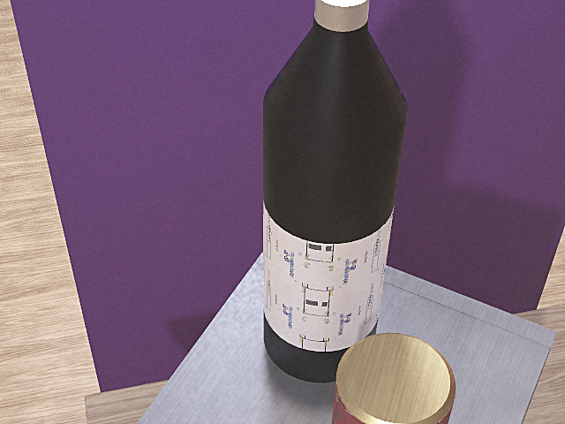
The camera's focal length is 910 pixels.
<question>The bottle @ 328,192 and point 131,347: distance (inches)? A rough figure will do.</question>
<answer>38</answer>
<question>Q: distance between point 276,224 and point 357,291 (inches)? A rough figure will do.</question>
<answer>3</answer>
<question>What's the distance from my viewpoint to the bottle @ 328,192 (inches)? A rough figure will do.</question>
<answer>21</answer>
<question>Seen from the camera, which is farther off, point 357,291 or point 463,257?</question>
<answer>point 463,257</answer>
<question>Tell me the distance between point 463,257 and point 197,238. In inches, please. A rough figure will do.</question>
<answer>18</answer>
<question>Distance between point 458,398 and point 76,130 please
In inches, please. A rough figure will do.</question>
<answer>25</answer>
